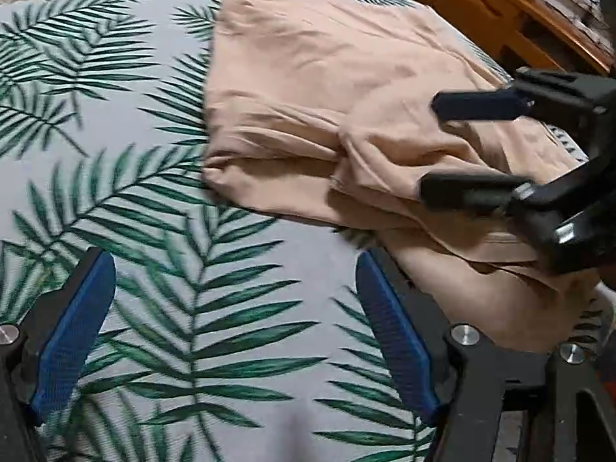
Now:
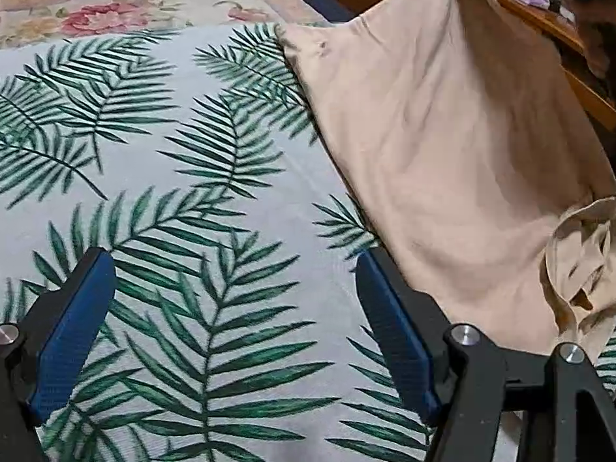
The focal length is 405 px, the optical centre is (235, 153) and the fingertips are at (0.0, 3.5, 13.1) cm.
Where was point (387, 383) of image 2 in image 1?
[372, 344]
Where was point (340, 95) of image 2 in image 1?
[319, 58]
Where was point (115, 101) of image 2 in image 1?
[94, 58]
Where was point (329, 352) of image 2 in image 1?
[314, 311]
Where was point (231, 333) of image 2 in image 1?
[217, 291]
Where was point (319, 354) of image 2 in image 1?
[304, 313]
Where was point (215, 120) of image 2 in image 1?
[194, 78]
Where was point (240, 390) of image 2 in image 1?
[227, 350]
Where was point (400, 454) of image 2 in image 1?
[386, 415]
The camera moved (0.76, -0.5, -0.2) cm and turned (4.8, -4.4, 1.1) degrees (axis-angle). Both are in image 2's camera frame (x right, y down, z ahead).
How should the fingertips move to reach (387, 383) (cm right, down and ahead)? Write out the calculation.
Match in image 1: (372, 344)
Lens distortion: too large to triangulate
Estimated depth: about 15.1 cm
Right of the camera: about 6.9 cm
Down from the camera: about 10.4 cm
Offset = (right, down, depth) - fingertips = (6.9, 10.4, 15.1) - (0.0, 3.5, 13.1) = (6.9, 6.9, 2.0) cm
Between the fingers? no
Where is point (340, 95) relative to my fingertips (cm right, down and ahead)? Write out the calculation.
Match in image 1: (319, 58)
Lens distortion: small
Corrected for the turn = (319, 58) rotated by (-4.8, 4.4, -1.1) degrees = (349, 90)
Parallax in x = 349 - 340 = 9 px, too small to triangulate
Estimated depth: about 31.0 cm
Right of the camera: about 8.4 cm
Down from the camera: about -4.5 cm
Offset = (right, down, depth) - fingertips = (8.4, -4.5, 31.0) - (0.0, 3.5, 13.1) = (8.4, -8.0, 17.9) cm
Between the fingers? no
